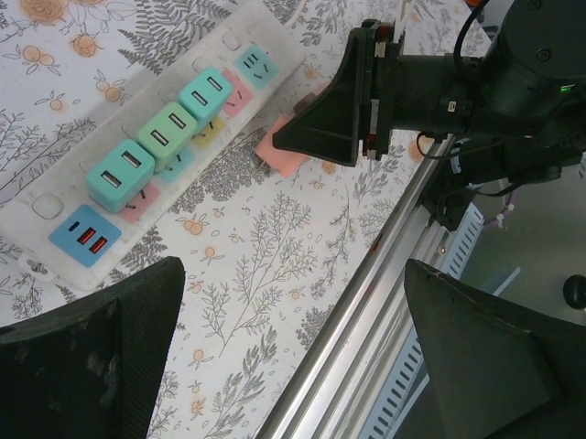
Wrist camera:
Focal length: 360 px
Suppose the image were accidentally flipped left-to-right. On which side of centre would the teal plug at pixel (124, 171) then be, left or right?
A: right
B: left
A
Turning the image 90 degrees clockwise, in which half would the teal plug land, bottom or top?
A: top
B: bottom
A
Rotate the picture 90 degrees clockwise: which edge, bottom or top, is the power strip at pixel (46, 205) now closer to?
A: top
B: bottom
A
